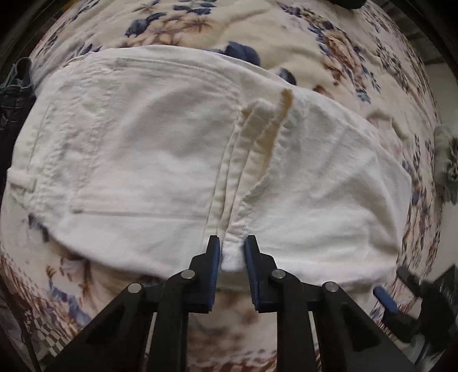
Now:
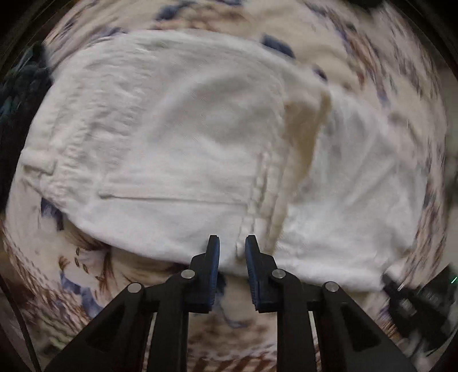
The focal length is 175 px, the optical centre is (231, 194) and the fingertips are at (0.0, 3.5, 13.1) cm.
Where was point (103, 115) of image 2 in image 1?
[73, 137]
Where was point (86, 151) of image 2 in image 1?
[60, 170]
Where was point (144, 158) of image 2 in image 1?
[108, 176]
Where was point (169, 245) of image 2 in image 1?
[133, 256]
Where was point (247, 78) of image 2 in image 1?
[203, 90]
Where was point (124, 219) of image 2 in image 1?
[94, 233]
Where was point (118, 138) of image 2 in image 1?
[86, 157]
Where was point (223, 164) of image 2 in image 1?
[181, 178]
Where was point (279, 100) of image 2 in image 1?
[236, 108]
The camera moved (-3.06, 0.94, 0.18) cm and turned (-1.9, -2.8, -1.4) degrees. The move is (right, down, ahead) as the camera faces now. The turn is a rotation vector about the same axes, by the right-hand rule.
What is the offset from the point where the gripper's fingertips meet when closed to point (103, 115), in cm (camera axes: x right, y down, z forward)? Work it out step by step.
Match in image 1: (73, 137)
Lens distortion: too large to triangulate
Estimated depth ≈ 12.0 cm
Right of the camera ≈ -12.0 cm
Down from the camera ≈ -7.4 cm
From the fingertips = (right, down, depth) - fingertips = (-12.0, -7.4, 12.0) - (0.0, 3.5, 13.1) = (-12.0, -10.9, -1.1) cm
Is that point where the fingertips would close? no
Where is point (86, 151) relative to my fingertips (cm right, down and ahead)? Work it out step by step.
Match in image 1: (60, 170)
Lens distortion: too large to triangulate
Estimated depth ≈ 11.7 cm
Right of the camera ≈ -13.4 cm
Down from the camera ≈ -4.0 cm
From the fingertips = (right, down, depth) - fingertips = (-13.4, -4.0, 11.7) - (0.0, 3.5, 13.1) = (-13.4, -7.5, -1.4) cm
Is that point where the fingertips would close? no
